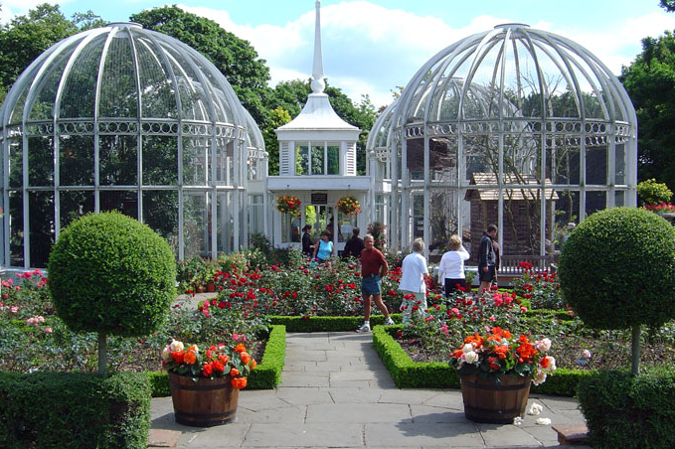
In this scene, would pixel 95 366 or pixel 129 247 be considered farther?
pixel 95 366

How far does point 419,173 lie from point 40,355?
36.0 feet

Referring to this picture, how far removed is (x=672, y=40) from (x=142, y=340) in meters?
25.3

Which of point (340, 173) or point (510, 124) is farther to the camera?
point (340, 173)

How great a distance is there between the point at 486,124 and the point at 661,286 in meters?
10.6

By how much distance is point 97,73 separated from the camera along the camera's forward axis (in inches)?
632

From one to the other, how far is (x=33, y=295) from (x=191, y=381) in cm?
603

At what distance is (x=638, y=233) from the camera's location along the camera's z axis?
571cm

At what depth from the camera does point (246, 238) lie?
19.6 metres

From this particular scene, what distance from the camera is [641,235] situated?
224 inches

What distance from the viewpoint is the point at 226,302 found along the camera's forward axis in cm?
952

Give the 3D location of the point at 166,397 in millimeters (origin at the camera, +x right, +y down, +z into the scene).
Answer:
(-1885, 1913, 7754)

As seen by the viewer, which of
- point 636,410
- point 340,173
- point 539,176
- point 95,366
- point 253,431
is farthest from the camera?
point 340,173

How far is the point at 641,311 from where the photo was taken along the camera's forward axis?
18.3 ft

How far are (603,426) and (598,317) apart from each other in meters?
0.87

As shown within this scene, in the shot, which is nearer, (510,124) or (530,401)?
(530,401)

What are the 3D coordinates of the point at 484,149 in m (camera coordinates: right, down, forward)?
(3.36, -1.71, 16.01)

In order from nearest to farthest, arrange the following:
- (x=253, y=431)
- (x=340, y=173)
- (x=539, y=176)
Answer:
(x=253, y=431), (x=539, y=176), (x=340, y=173)

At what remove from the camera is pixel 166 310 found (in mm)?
6047

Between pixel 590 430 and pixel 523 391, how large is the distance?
3.40 feet

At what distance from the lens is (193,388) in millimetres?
6481

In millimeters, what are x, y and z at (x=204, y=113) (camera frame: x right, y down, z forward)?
(-3330, -2771, 17659)

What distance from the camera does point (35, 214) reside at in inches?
633
